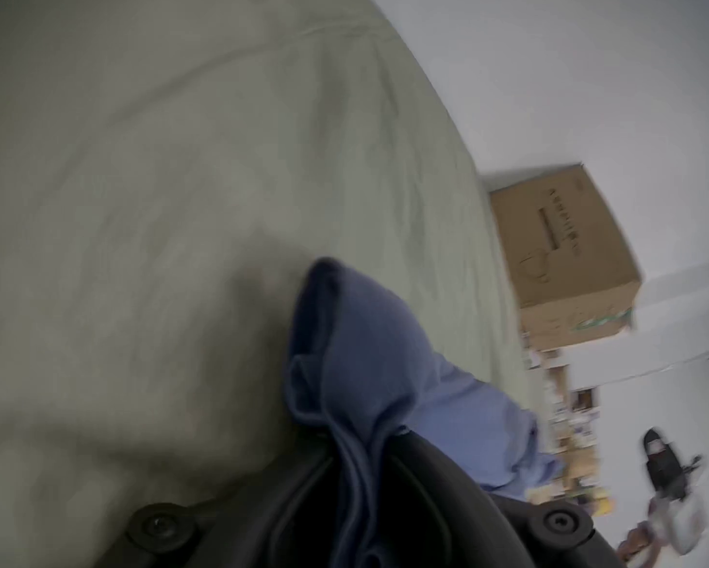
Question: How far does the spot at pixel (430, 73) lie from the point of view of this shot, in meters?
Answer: 0.731

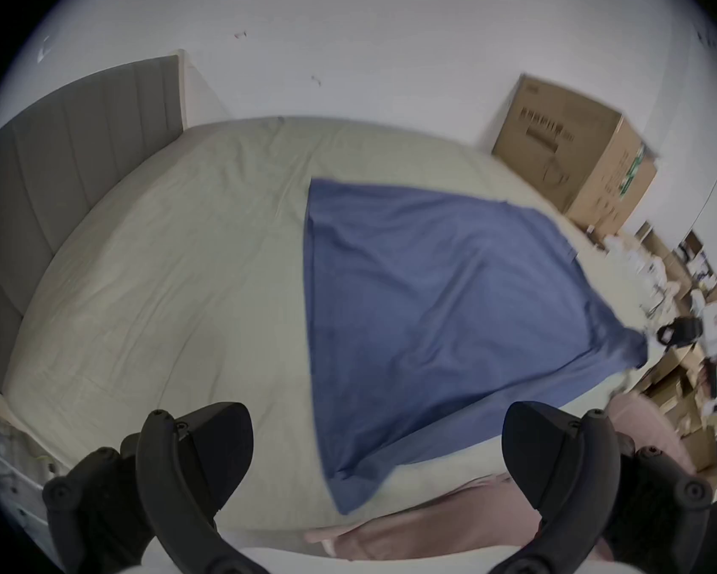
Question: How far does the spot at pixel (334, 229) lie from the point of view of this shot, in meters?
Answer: 0.348

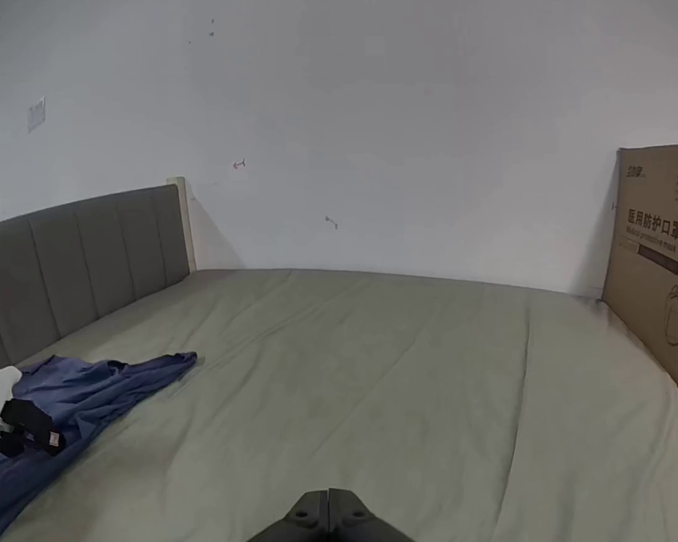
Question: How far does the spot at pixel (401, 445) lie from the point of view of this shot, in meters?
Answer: 0.375

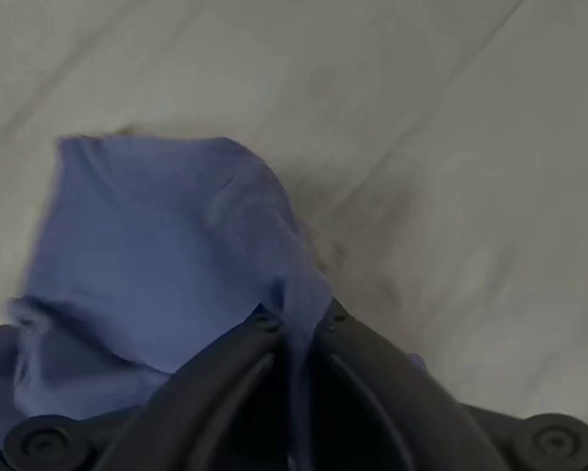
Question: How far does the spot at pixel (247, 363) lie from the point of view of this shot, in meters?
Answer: 0.083

